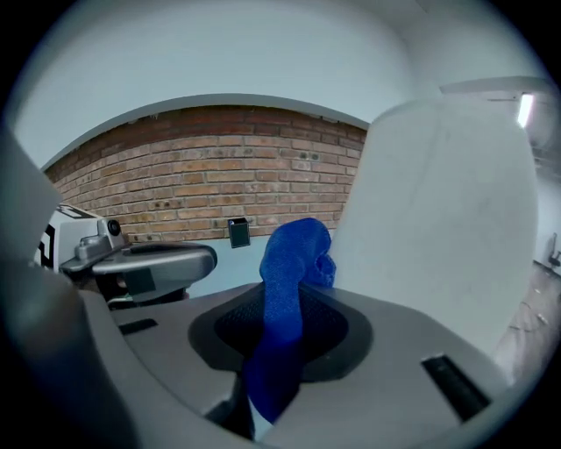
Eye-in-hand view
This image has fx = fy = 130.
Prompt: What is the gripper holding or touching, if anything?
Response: A soft blue item, like cloth

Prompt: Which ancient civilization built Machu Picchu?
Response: The Inca

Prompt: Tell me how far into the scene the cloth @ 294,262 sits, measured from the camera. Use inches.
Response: about 4.1in

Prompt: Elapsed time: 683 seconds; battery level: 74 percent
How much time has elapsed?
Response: The elapsed time is 683 seconds.

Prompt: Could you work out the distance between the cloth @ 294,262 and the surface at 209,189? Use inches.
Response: about 25.7in

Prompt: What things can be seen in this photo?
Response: There is a soft blue item, grey gripper parts, a brick wall, white wall areas, a small dark box on the wall, a grey and white device on the left, and a bright light on the right.

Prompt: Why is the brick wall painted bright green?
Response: The brick wall isn't green; its bricks are reddish-brown and tan.

